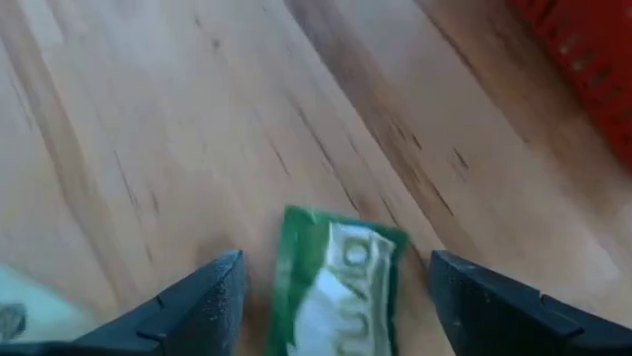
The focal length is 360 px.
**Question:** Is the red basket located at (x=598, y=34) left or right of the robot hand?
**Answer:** For the red basket located at (x=598, y=34), it's right.

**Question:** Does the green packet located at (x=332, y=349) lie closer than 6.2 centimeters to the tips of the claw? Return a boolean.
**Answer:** true

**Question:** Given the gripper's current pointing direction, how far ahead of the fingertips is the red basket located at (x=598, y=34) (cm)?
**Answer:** Around 1.2 centimeters forward.

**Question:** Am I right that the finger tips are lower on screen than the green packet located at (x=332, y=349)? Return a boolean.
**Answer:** False.

